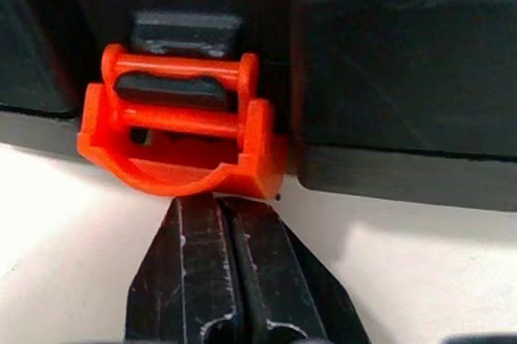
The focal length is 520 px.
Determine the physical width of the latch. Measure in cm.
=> About 2.6 centimeters
